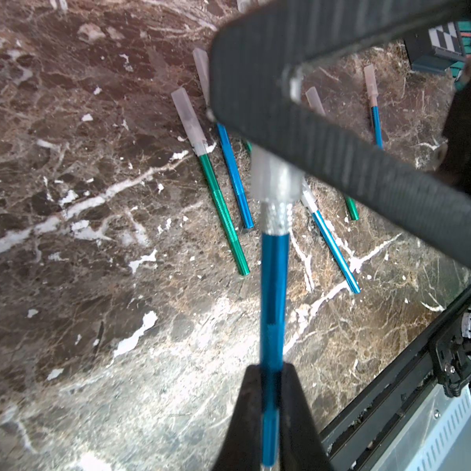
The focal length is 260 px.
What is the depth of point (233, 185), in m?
0.220
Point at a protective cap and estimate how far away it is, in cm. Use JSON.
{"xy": [191, 125], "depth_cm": 20.2}
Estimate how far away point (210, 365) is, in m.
0.192
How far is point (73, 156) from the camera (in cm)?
16.6
